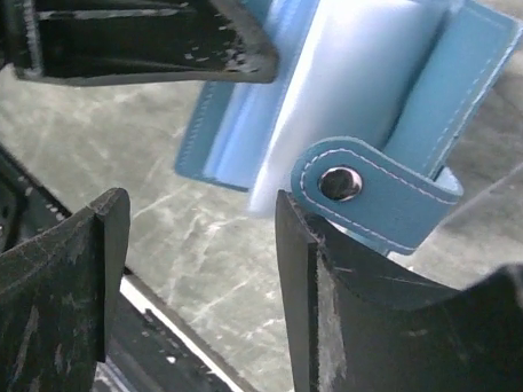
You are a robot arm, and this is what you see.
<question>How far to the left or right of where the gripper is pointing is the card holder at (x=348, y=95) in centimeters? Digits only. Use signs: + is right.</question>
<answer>+4.8</answer>
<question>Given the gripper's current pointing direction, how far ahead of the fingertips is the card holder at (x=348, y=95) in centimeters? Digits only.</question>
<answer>3.5</answer>
